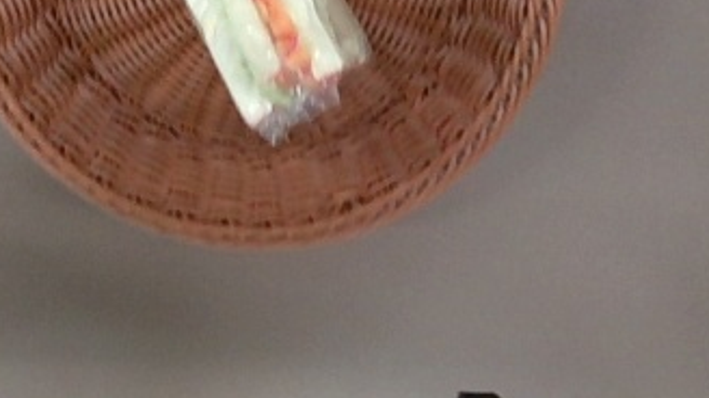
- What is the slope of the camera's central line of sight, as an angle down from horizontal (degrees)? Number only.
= 61
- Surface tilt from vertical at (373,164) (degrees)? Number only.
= 31
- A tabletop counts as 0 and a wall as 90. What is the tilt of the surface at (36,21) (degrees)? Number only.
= 59
